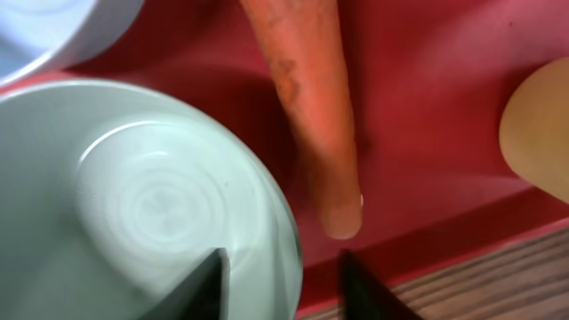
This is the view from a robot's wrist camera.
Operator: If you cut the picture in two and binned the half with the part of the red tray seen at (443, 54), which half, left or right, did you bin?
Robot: right
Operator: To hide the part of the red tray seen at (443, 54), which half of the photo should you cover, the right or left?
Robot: right
